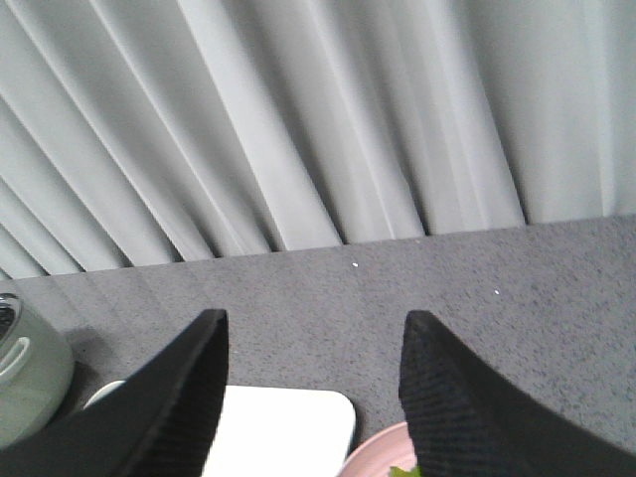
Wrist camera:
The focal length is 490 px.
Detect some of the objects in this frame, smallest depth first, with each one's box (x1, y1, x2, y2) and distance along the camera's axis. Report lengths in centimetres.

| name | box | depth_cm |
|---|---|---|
| pink plate | [339, 422, 416, 477] | 43.3 |
| white cutting board | [202, 386, 356, 477] | 51.7 |
| green metal pot | [0, 293, 75, 448] | 62.3 |
| white curtain | [0, 0, 636, 279] | 75.8 |

